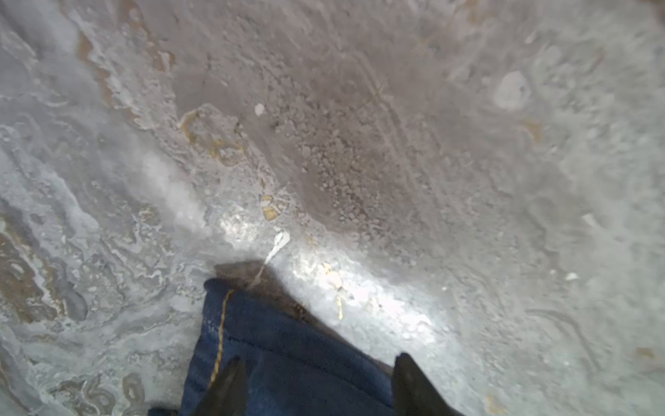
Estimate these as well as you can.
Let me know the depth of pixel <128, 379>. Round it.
14 cm
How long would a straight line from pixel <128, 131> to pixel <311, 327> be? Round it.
10 cm
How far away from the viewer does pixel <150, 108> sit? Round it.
9 cm
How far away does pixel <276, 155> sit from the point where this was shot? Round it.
10 cm
